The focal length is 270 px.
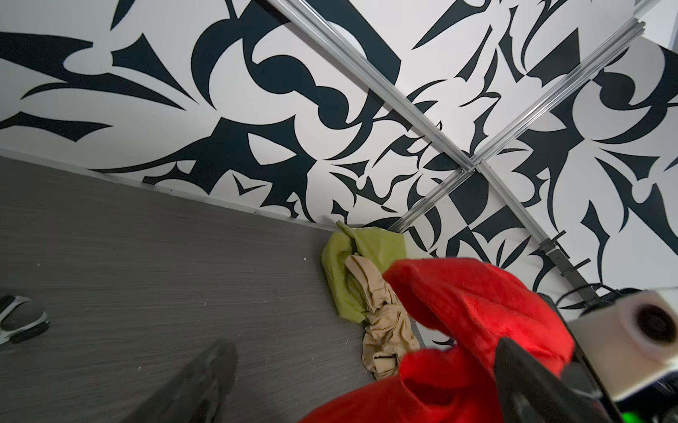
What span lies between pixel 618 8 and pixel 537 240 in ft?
1.868

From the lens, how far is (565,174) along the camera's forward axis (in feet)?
2.260

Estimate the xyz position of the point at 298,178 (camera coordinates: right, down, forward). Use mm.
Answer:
(-99, -81, 692)

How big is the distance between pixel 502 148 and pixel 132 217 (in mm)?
966

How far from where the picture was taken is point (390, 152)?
2.399 ft

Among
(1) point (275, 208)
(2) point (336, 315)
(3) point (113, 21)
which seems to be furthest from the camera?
(1) point (275, 208)

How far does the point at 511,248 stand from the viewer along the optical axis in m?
0.754

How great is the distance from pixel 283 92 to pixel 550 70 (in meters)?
0.717

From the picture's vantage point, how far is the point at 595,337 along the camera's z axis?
180 mm

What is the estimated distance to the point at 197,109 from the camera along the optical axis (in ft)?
1.607

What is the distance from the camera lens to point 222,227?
589 mm

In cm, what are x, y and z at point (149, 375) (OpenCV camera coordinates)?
(-24.7, 20.2, 38.0)

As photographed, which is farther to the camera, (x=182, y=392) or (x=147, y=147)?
(x=147, y=147)

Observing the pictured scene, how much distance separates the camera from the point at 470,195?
2.842 ft

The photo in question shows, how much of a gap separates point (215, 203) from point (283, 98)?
28.1 cm

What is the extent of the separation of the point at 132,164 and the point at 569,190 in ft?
3.356

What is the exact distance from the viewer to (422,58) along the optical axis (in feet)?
1.758

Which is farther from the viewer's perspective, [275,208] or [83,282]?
[275,208]

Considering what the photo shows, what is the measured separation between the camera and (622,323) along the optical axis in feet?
0.528

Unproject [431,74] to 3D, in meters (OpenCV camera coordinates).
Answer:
(0.209, -0.288, 0.574)

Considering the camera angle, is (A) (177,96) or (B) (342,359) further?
(B) (342,359)

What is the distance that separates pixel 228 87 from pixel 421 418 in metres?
0.513

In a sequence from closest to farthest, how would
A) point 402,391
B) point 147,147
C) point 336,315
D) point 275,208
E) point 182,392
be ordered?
point 182,392 < point 402,391 < point 147,147 < point 336,315 < point 275,208
